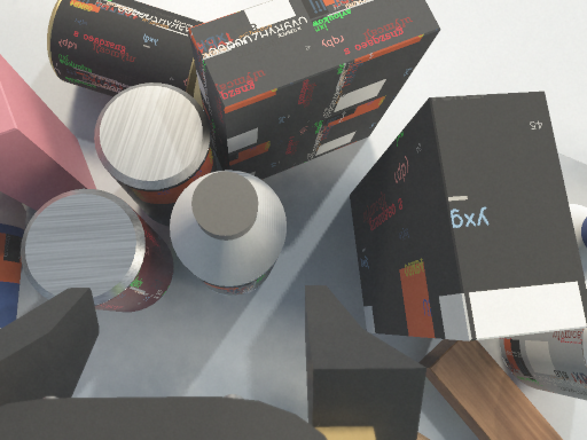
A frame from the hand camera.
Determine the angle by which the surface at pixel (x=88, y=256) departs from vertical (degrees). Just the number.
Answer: 90
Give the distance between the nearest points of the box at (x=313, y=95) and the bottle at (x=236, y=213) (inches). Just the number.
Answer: 0.8
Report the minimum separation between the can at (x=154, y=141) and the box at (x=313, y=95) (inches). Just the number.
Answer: 0.2
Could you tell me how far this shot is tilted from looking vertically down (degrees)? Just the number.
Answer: 13
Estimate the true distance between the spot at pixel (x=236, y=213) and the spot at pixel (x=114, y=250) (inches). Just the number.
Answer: 3.4
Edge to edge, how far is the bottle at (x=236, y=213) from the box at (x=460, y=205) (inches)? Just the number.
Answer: 2.7
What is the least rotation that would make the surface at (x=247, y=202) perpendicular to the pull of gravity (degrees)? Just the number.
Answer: 0
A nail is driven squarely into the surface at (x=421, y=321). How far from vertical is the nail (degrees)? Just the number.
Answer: 90
